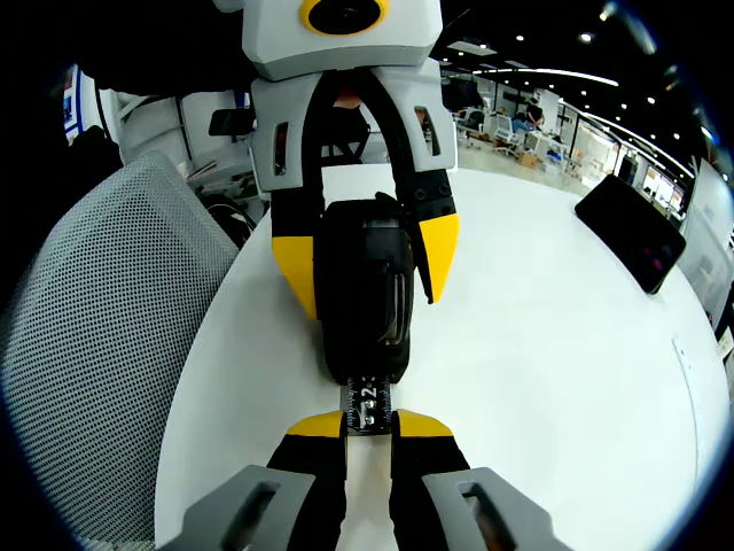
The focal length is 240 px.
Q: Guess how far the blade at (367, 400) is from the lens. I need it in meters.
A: about 0.121 m
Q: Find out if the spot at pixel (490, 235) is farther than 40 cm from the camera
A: nope
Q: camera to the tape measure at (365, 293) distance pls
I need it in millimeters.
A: about 101 mm
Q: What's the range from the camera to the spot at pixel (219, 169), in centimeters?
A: about 89.4 cm
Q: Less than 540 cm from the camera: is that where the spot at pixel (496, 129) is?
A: yep
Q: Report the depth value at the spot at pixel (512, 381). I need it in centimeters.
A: about 13.6 cm
